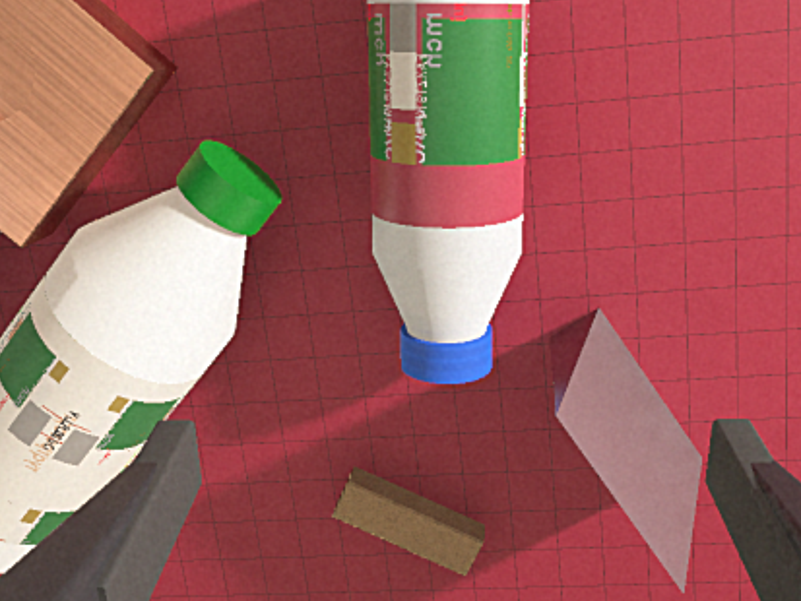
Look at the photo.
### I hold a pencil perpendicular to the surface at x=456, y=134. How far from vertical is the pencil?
11 deg

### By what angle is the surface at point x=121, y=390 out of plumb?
61 deg

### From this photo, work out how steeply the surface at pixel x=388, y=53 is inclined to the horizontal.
41 deg

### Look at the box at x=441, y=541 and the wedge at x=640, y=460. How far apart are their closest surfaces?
62 mm

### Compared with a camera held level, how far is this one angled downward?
70 deg

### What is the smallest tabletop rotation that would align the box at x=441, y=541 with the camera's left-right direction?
23 deg

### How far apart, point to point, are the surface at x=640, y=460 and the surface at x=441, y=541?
87 mm

